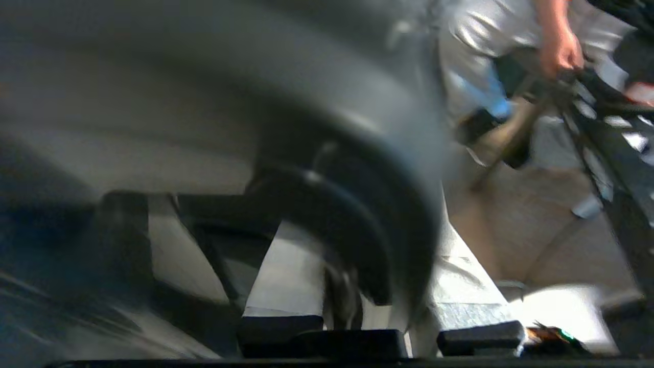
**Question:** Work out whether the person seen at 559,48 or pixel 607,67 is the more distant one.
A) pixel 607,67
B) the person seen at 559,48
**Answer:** B)

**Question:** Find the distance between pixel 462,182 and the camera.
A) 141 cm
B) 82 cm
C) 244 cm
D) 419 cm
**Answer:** A)

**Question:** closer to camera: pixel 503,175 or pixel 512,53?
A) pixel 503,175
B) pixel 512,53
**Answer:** B)

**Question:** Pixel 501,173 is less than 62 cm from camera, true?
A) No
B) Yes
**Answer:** A)

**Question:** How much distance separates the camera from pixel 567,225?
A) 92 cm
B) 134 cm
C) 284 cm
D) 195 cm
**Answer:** B)

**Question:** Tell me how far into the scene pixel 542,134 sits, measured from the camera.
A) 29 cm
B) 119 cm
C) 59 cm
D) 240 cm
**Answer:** B)

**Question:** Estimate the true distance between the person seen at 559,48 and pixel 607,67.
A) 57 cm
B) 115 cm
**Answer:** A)

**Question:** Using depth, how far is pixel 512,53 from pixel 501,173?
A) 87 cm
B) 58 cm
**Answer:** B)

